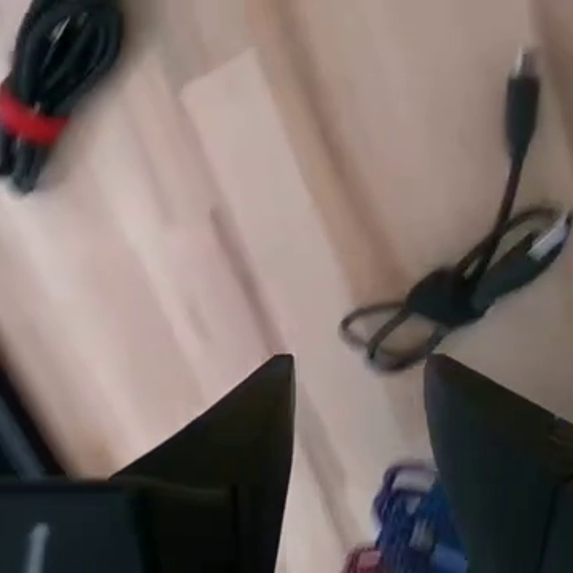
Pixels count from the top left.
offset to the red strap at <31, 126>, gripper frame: left: 141 mm, up: 46 mm, forward: 149 mm
